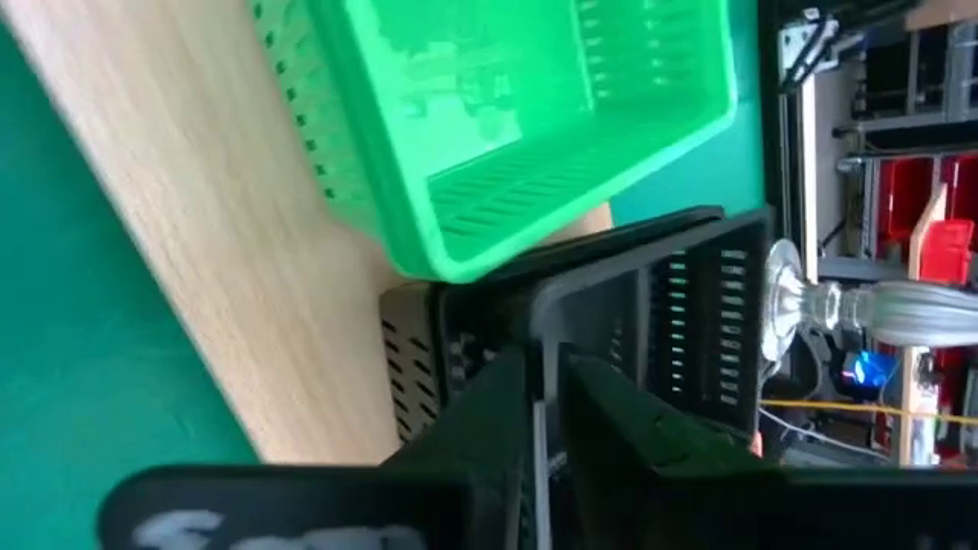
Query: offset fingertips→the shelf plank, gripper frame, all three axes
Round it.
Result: left 9 centimeters, up 3 centimeters and forward 4 centimeters
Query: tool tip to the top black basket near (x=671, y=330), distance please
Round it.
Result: about 15 centimeters
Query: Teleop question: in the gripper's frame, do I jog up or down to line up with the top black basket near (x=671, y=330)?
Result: down
